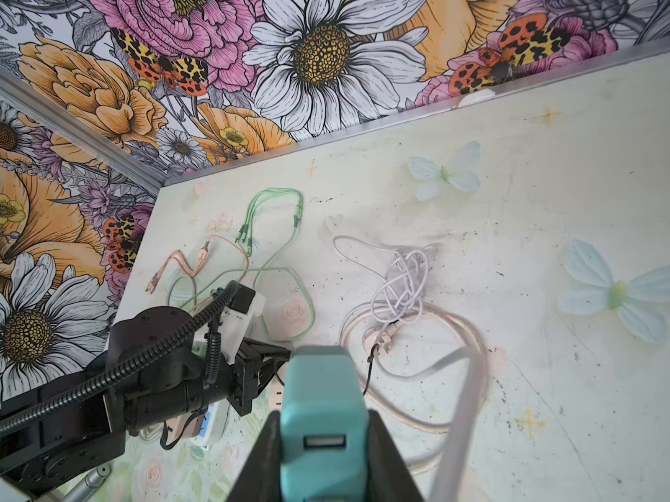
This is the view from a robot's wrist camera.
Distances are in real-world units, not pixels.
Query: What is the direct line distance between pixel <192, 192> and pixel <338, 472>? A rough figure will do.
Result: 0.79 m.
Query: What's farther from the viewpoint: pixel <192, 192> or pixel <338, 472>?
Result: Pixel <192, 192>.
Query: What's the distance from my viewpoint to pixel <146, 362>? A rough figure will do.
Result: 0.24 m.
